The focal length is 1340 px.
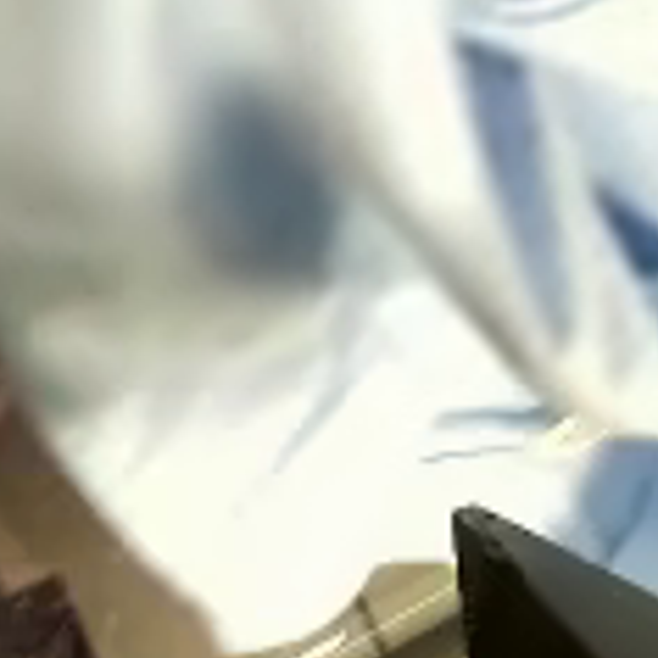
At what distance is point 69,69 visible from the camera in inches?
5.77

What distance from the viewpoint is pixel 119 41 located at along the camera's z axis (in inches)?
5.86

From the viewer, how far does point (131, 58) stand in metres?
0.15

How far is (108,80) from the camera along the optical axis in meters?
0.15

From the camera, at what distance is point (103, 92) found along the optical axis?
0.494ft
